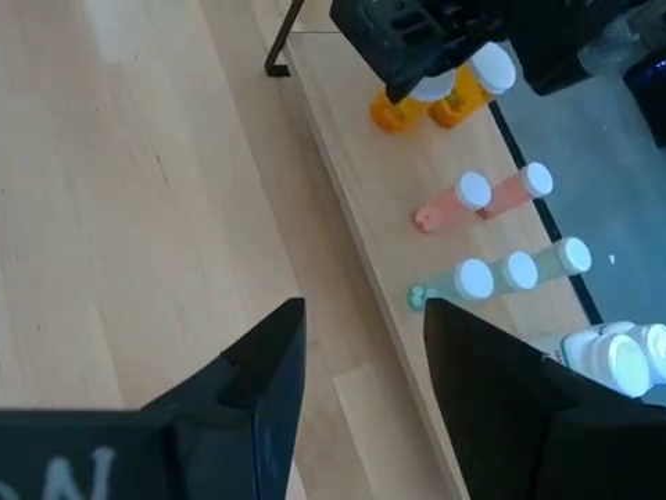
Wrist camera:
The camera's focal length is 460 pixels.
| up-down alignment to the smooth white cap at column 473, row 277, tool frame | 6.1 cm down |
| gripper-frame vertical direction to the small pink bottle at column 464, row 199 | down |
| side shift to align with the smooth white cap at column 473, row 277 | 8.9 cm right |
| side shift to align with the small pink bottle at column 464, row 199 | 9.0 cm right |
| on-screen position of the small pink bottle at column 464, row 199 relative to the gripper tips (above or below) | above |
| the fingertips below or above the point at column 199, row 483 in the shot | above |
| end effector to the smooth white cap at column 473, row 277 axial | 16.6 cm |
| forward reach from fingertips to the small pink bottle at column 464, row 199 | 20.5 cm |
